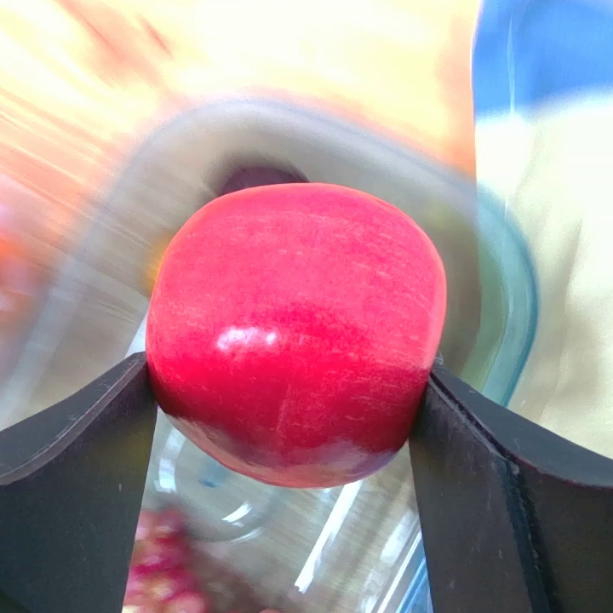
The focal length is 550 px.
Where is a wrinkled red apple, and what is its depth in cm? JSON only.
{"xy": [297, 312], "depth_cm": 11.1}
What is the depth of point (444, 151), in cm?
38.8
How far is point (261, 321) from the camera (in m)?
0.111
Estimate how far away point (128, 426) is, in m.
0.120
